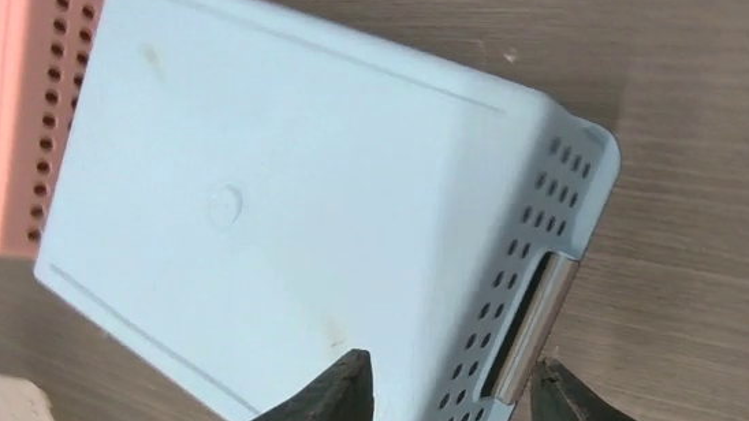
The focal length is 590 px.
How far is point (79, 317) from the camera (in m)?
0.46
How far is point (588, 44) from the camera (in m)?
0.29
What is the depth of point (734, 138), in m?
0.27
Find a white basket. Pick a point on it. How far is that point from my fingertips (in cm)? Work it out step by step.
Where the fingertips would meet: pixel (449, 370), depth ~ 14.9 cm
White basket: pixel (325, 189), depth ~ 26.0 cm
Ahead = object depth - fingertip depth = 26.0 - 14.9 = 11.1 cm
Right of the fingertips ~ -5.7 cm
Down from the fingertips ~ -6.6 cm
Total distance = sqrt(ahead**2 + right**2 + down**2) = sqrt(11.1**2 + (-5.7)**2 + (-6.6)**2) = 14.1 cm
